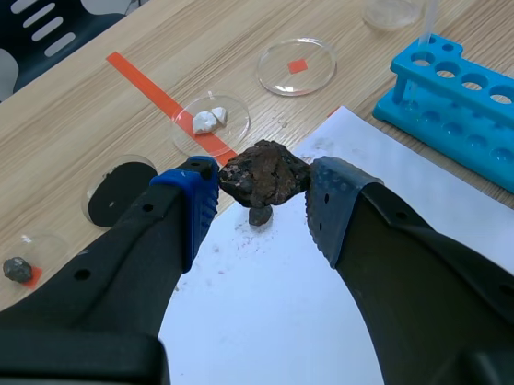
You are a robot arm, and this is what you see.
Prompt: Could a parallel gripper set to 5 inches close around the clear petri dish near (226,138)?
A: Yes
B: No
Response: A

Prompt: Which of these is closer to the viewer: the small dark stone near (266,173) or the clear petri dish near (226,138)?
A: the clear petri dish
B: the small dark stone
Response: B

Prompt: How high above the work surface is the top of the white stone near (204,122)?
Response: 0.7 inches

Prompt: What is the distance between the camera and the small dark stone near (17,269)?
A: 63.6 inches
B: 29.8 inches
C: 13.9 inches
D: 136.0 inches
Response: C

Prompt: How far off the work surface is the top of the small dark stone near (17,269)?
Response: 0.8 inches

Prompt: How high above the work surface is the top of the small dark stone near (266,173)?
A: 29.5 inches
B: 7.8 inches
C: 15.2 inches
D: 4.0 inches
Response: B

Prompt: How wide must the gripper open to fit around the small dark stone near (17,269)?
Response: 1.1 inches

